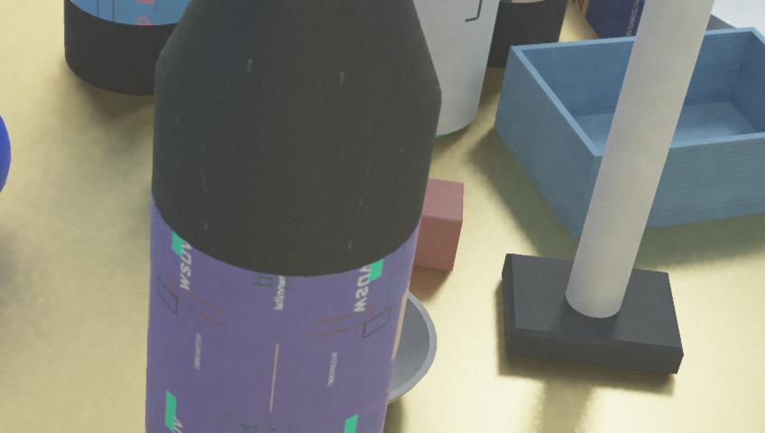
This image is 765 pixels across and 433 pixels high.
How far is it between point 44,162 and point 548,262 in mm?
232

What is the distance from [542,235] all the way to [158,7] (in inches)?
8.27

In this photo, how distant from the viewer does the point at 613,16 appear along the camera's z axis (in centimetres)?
76.4

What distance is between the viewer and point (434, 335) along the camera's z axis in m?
0.536

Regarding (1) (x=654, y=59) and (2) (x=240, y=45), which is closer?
(2) (x=240, y=45)

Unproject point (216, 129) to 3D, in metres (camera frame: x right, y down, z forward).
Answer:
(-0.040, -0.021, 0.337)

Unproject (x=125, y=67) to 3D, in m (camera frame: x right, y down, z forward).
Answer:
(-0.125, -0.073, 0.670)

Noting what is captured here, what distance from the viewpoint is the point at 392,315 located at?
0.391 metres

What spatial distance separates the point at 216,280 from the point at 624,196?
21.7 centimetres

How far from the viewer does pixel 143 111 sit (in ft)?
2.200

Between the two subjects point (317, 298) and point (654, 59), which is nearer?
point (317, 298)

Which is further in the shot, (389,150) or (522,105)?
(522,105)

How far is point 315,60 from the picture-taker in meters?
0.329

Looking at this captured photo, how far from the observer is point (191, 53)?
1.121 ft

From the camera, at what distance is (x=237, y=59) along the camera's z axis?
332 millimetres

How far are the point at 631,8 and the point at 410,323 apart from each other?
0.278m

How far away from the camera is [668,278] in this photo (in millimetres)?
598
